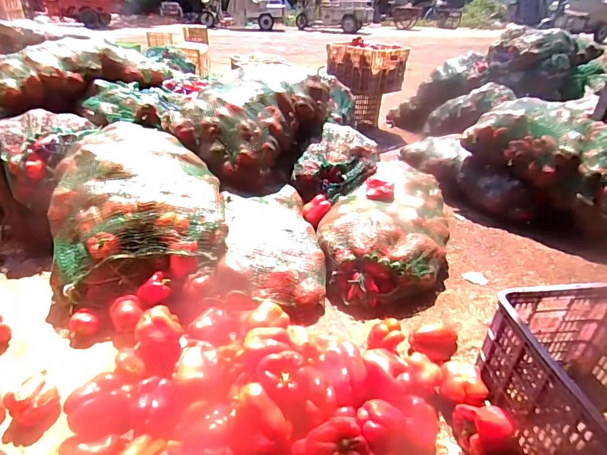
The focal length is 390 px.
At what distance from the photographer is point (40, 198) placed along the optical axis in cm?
137.3

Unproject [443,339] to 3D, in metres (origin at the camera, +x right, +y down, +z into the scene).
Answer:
(0.402, 0.323, 1.132)

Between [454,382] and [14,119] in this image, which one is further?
[14,119]

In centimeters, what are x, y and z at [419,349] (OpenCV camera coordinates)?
(32.9, 34.8, 111.8)

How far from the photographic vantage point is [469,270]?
1.539m

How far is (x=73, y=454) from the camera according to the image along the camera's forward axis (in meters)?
0.768

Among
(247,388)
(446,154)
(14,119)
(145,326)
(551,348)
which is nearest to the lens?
(247,388)

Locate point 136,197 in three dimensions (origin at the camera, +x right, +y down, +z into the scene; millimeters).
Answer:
(-516, -93, 1182)

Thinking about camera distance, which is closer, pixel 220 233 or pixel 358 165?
pixel 220 233

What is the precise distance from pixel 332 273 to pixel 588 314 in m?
0.723

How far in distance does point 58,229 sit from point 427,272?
120.4 cm

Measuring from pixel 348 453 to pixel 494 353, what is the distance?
0.470 metres

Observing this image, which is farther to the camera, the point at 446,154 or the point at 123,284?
the point at 446,154

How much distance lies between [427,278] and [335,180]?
0.557 m

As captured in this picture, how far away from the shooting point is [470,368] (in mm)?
1036

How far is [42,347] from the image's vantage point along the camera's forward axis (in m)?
1.068

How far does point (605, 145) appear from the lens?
167.9 cm

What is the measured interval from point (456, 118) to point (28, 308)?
2522 mm

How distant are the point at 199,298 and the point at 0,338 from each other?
549 mm

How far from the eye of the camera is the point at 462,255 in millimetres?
1612

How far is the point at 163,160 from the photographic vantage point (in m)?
1.333

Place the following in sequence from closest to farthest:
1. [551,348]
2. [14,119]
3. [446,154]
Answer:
[551,348], [14,119], [446,154]

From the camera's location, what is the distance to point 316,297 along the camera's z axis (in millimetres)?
1247
